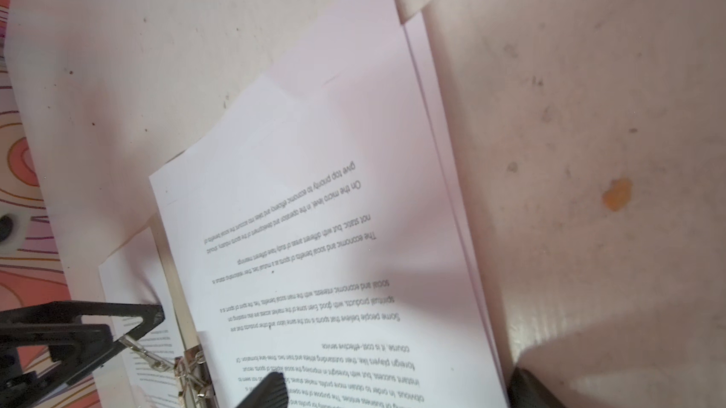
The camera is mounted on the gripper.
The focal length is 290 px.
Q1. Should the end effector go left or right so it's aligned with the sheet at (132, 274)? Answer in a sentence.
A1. I'd say left.

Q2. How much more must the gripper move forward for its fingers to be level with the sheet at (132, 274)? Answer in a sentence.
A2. I'd say 7.2 inches.

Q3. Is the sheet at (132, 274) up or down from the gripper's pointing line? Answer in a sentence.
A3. Move down.

